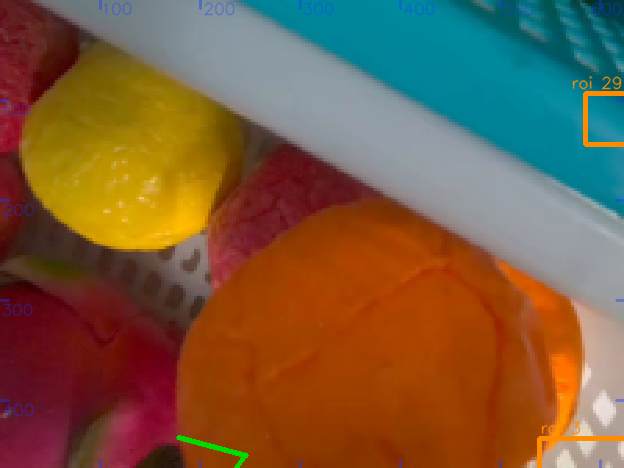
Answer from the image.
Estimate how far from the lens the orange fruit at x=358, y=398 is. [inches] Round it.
3 inches.
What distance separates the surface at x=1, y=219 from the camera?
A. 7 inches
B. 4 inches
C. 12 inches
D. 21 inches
A
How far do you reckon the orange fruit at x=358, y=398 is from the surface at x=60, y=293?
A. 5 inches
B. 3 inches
A
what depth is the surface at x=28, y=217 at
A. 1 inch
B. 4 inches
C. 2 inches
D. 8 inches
D
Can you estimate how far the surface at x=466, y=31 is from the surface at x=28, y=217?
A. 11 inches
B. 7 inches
B
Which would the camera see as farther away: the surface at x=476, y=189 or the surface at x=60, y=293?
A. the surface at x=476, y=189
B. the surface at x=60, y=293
B
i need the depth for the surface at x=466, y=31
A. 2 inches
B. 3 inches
B
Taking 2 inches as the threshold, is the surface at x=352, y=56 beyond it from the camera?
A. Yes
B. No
A
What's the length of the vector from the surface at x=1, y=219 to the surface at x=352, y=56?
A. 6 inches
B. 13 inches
A
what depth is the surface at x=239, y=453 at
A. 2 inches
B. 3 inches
B
